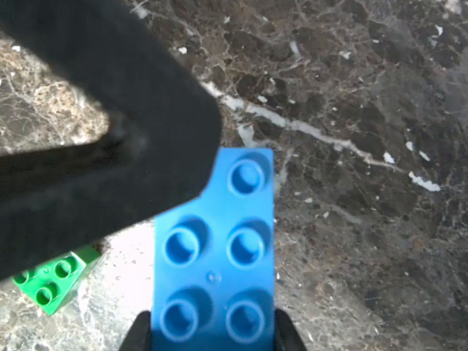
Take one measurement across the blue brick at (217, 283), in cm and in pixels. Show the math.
Actual size ≈ 3.0 cm
Opposite edges: (154, 283), (274, 283)
Size in the image = 274 - 154 = 120 px
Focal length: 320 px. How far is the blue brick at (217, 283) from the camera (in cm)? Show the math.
Depth = focal length * actual size / size in the image = 320 * 3.0 / 120 = 8.0 cm
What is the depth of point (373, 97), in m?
0.181
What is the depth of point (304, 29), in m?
0.187
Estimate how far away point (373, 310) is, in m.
0.173
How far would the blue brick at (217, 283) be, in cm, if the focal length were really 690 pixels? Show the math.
Depth = focal length * actual size / size in the image = 690 * 3.0 / 120 = 17.2 cm
